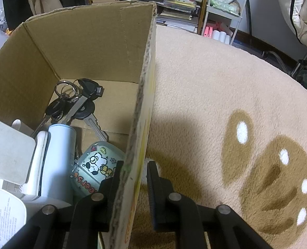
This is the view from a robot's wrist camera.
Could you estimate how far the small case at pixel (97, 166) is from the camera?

13.0cm.

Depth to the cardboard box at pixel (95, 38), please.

13.6cm.

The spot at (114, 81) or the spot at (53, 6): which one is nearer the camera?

The spot at (114, 81).

